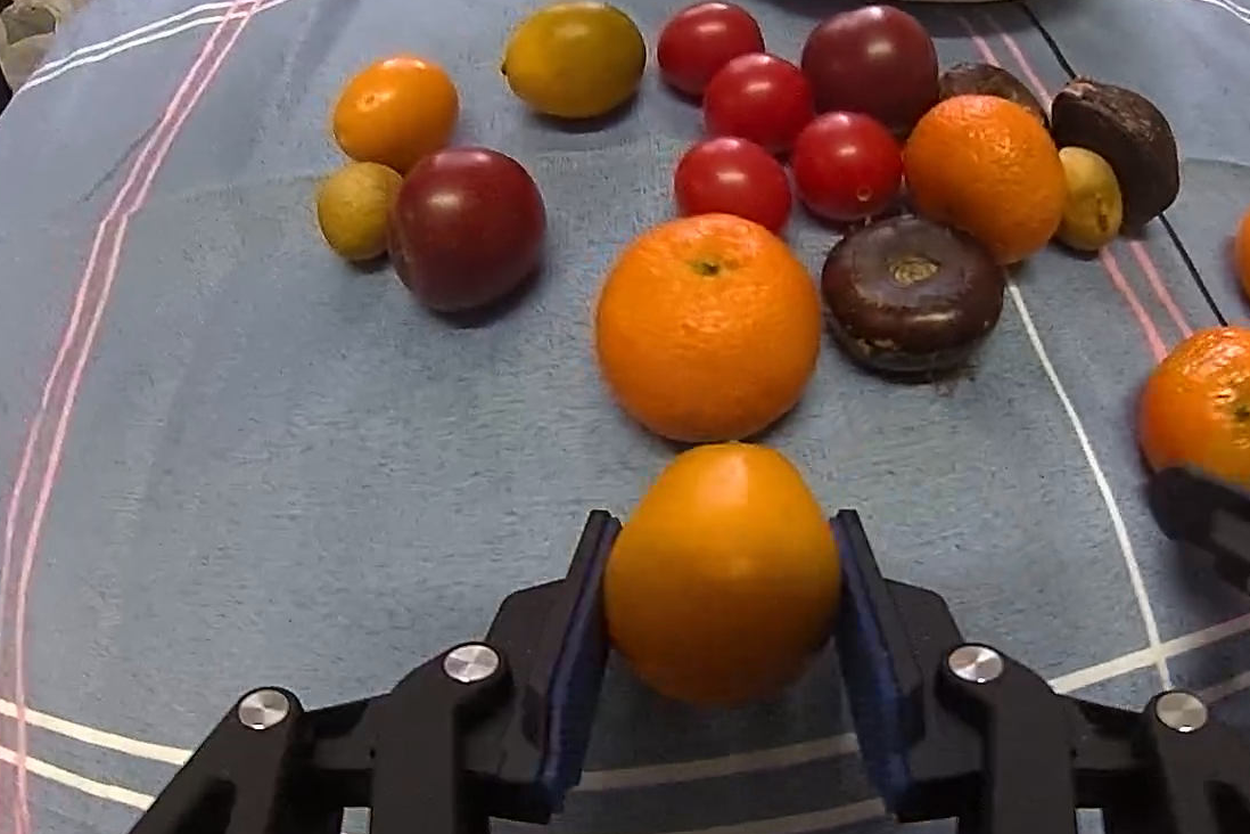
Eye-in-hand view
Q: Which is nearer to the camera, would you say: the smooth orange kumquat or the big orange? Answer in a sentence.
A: The nearer to the camera, of the smooth orange kumquat and the big orange, is the smooth orange kumquat.
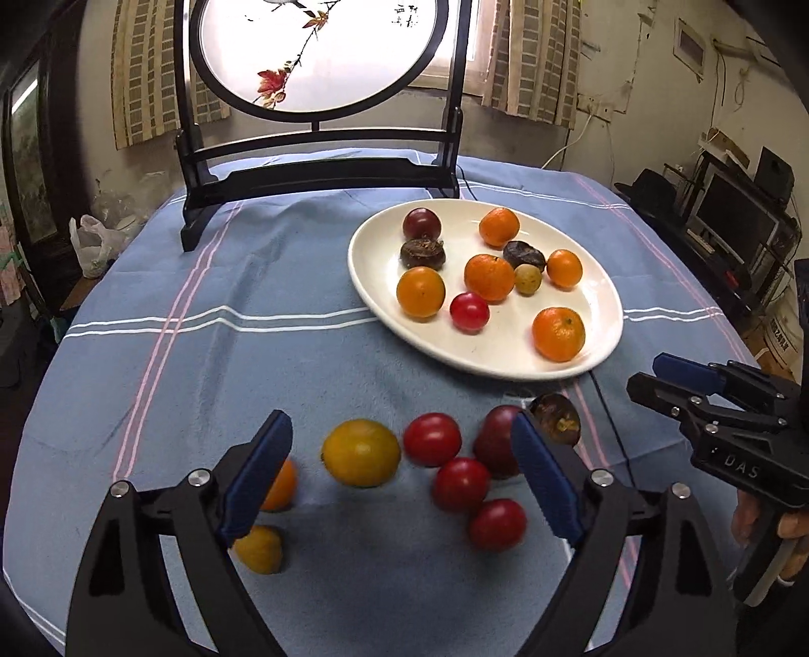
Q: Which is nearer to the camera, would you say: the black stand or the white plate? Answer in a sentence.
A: The nearer to the camera, of the black stand and the white plate, is the white plate.
